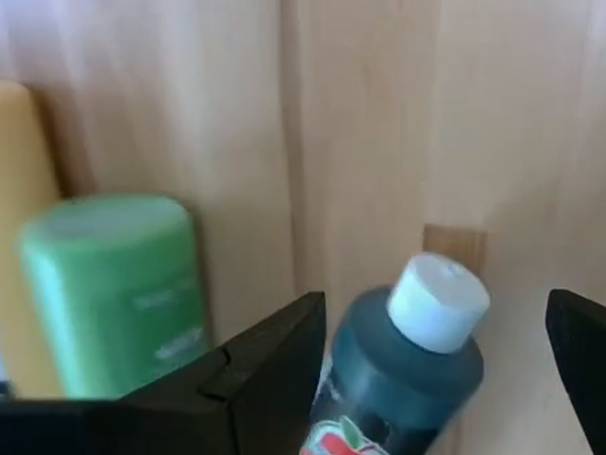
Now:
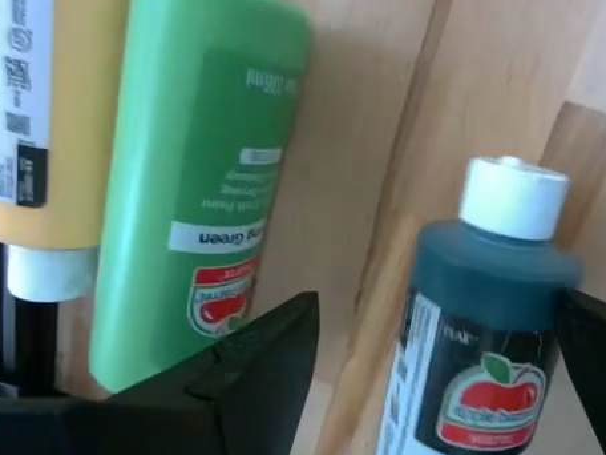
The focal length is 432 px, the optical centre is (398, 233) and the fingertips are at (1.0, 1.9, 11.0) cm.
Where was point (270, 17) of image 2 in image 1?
[145, 250]
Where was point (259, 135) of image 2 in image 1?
[169, 334]
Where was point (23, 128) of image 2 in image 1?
out of view
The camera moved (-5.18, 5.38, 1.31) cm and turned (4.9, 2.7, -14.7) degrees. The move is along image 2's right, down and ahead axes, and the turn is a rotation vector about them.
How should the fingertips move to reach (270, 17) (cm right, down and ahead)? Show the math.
Same point in image 1: (145, 250)
Lens distortion: small
Corrected for the turn = (145, 250) rotated by (-4.9, -2.7, 14.7) degrees = (116, 218)
Disparity in y = 218 - 17 = 201 px
Pixels from centre = 218 - 233 = -15 px
Depth = (focal length × move down - pixels from centre × move ahead) / disparity = (432 × 5.38 - (-15) × 1.31) / 201 = (2324.16 - (-19.65)) / 201 = 2343.81 / 201 = 11.7 cm
Right of the camera = (x - centre x) × depth / focal length = (270 - 398) × 11.7 / 432 = -3.5 cm
Down from the camera = (y - centre y) × depth / focal length = (17 - 233) × 11.7 / 432 = -5.8 cm
From the fingertips = (right, down, depth) - fingertips = (-3.5, -5.8, 11.7) - (1.0, 1.9, 11.0) = (-4.5, -7.7, 0.7) cm
Between the fingers? no
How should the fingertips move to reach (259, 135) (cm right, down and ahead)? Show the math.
Same point in image 1: (169, 334)
Lens distortion: small
Corrected for the turn = (169, 334) rotated by (-4.9, -2.7, 14.7) degrees = (114, 309)
Disparity in y = 309 - 135 = 174 px
Pixels from centre = 309 - 233 = 76 px
Depth = (focal length × move down - pixels from centre × move ahead) / disparity = (432 × 5.38 - 76 × 1.31) / 174 = (2324.16 - 99.56) / 174 = 2224.6 / 174 = 12.8 cm
Right of the camera = (x - centre x) × depth / focal length = (259 - 398) × 12.8 / 432 = -4.1 cm
Down from the camera = (y - centre y) × depth / focal length = (135 - 233) × 12.8 / 432 = -2.9 cm
From the fingertips = (right, down, depth) - fingertips = (-4.1, -2.9, 12.8) - (1.0, 1.9, 11.0) = (-5.1, -4.8, 1.8) cm
Between the fingers? no
